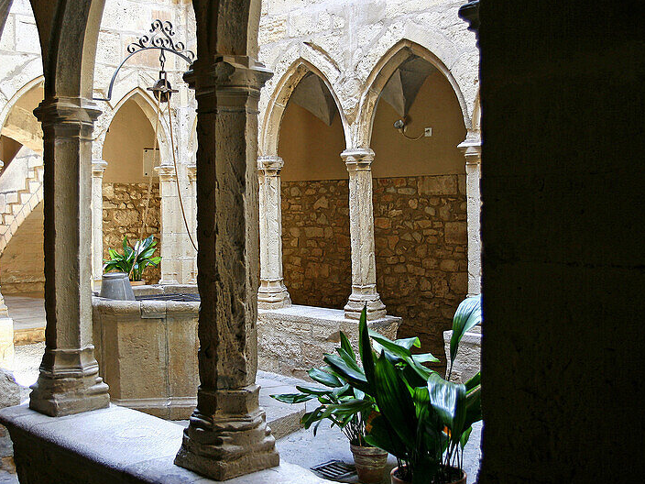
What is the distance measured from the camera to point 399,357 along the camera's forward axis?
206 cm

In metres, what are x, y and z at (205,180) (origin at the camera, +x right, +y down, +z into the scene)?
(-0.43, -0.23, 2.52)

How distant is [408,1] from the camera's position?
22.0 ft

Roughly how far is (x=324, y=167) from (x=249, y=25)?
7414 mm

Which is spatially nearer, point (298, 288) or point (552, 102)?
point (552, 102)

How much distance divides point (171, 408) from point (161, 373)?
0.82 feet

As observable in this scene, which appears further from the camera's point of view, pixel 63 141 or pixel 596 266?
pixel 63 141

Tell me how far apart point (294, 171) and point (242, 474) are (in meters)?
8.13

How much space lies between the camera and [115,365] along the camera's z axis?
4.82 metres

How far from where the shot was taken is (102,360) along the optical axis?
16.2ft

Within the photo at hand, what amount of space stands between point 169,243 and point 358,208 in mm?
2514

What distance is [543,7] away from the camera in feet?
4.62

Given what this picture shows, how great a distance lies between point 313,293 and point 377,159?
2129mm

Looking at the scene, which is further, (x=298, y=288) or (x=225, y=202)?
(x=298, y=288)

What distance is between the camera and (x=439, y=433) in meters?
1.88

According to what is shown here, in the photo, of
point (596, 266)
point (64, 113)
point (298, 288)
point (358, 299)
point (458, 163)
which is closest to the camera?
point (596, 266)

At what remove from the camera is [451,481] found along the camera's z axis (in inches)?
73.7

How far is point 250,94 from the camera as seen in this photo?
2.53 m

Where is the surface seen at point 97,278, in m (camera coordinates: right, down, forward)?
(-2.57, 0.41, 7.86)

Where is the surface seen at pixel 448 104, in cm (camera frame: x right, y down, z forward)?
(156, -170, 871)

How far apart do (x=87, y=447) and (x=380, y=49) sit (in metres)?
5.23

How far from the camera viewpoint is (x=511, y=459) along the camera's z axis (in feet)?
4.81

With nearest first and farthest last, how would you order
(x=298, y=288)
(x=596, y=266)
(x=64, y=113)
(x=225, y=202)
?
(x=596, y=266) < (x=225, y=202) < (x=64, y=113) < (x=298, y=288)
